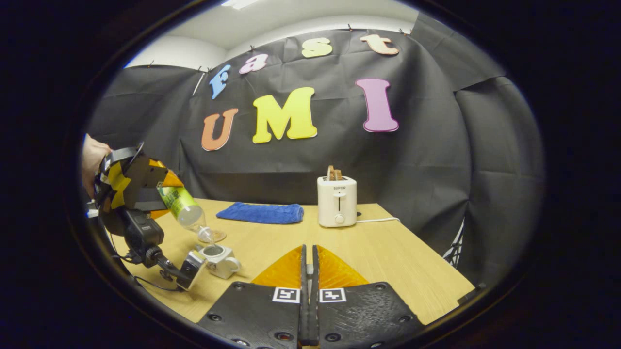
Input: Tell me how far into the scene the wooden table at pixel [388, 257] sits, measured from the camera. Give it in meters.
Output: 0.263 m.
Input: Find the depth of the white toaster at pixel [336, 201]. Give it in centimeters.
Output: 45.9 cm.
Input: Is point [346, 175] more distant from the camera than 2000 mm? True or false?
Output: False.
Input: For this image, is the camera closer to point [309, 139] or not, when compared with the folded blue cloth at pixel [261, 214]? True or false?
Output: False.
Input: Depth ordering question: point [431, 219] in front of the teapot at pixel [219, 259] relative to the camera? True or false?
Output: False.
